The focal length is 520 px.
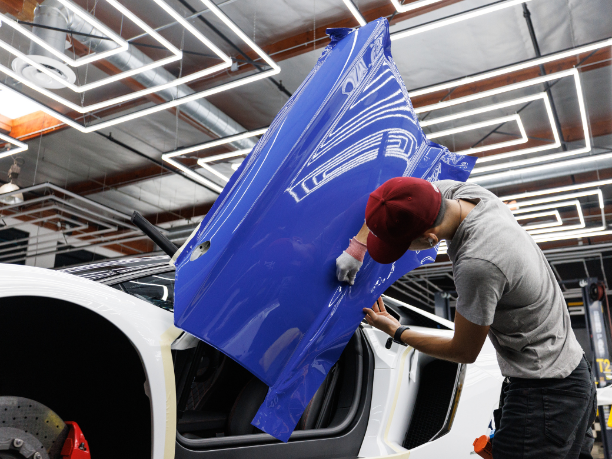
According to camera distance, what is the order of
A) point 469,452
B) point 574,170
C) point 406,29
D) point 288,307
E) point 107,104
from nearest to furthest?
point 288,307, point 469,452, point 406,29, point 107,104, point 574,170

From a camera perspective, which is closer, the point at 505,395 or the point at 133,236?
the point at 505,395

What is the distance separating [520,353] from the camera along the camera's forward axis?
64.8 inches

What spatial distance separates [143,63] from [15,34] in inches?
69.0

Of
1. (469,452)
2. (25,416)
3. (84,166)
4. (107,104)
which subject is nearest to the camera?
(25,416)

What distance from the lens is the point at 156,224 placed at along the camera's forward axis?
1276 cm

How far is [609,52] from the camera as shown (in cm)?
652

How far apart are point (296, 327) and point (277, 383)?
181mm

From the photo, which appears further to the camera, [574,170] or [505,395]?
[574,170]

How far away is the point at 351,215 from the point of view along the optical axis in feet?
6.07

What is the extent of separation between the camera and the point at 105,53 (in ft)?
15.5

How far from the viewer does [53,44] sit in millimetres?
5138

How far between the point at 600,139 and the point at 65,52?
331 inches

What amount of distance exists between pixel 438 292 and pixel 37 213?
32.8 feet

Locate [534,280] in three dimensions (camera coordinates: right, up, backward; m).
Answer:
(0.69, -0.16, -1.56)

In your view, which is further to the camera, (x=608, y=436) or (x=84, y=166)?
(x=84, y=166)

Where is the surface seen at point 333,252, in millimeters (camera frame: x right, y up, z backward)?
(97, -80, -1781)

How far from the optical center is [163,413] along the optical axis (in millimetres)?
1491

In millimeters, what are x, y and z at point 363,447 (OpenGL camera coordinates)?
(247, -928, -2192)

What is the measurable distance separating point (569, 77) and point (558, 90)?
483 millimetres

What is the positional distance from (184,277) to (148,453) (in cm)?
52

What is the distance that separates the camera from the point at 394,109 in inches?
80.6

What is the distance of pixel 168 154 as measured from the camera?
7184 mm
